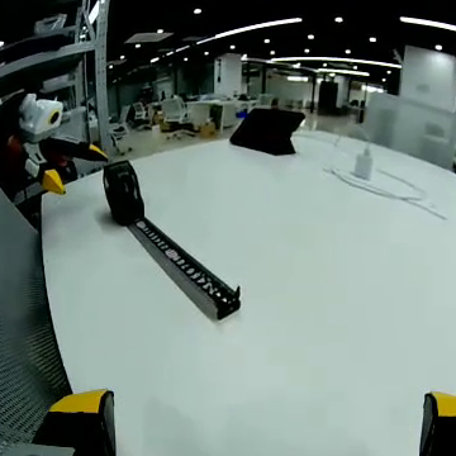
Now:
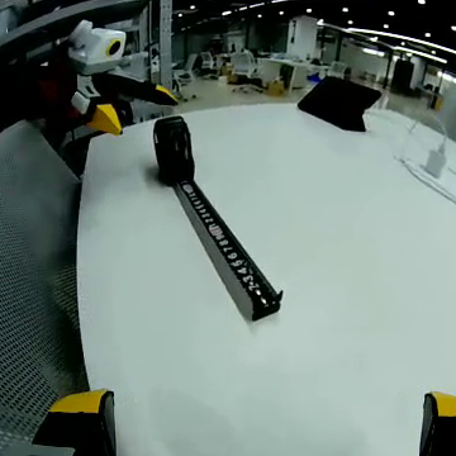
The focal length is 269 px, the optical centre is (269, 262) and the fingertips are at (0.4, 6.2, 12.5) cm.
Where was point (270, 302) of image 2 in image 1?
[231, 300]
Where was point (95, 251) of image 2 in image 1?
[63, 286]
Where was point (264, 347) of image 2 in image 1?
[232, 343]
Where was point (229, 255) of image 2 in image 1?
[188, 270]
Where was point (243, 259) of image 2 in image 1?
[200, 271]
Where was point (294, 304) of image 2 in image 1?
[254, 302]
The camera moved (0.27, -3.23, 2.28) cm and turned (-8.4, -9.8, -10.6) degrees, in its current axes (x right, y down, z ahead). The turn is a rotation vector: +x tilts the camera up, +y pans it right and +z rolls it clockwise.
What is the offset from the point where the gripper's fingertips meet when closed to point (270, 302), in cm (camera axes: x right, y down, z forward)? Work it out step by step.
In image 1: (231, 300)
Lens distortion: small
Corrected for the turn = (231, 300) rotated by (8.4, 9.8, 10.6) degrees = (275, 257)
Parallax in y = 257 - 302 = -45 px
Pixels from centre = 257 - 262 = -5 px
Depth = (focal length * move down - pixels from centre * move ahead) / parallax = (269 * (-3.23) - (-5) * 2.28) / (-45) = (-868.87 - (-11.4)) / (-45) = -857.47 / (-45) = 19.1 cm
Right of the camera = (x - centre x) * depth / focal length = (270 - 269) * 19.1 / 269 = 0.1 cm
Down from the camera = (y - centre y) * depth / focal length = (302 - 262) * 19.1 / 269 = 2.8 cm
Offset = (right, down, depth) - fingertips = (0.1, 2.8, 19.1) - (0.4, 6.2, 12.5) = (-0.3, -3.4, 6.6) cm
Between the fingers? no
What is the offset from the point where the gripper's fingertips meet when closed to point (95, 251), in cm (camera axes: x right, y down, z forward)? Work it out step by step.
In image 1: (63, 286)
Lens distortion: too large to triangulate
Depth ≈ 22.8 cm
Right of the camera ≈ -17.3 cm
Down from the camera ≈ -1.1 cm
Offset = (right, down, depth) - fingertips = (-17.3, -1.1, 22.8) - (0.4, 6.2, 12.5) = (-17.7, -7.3, 10.3) cm
Between the fingers? no
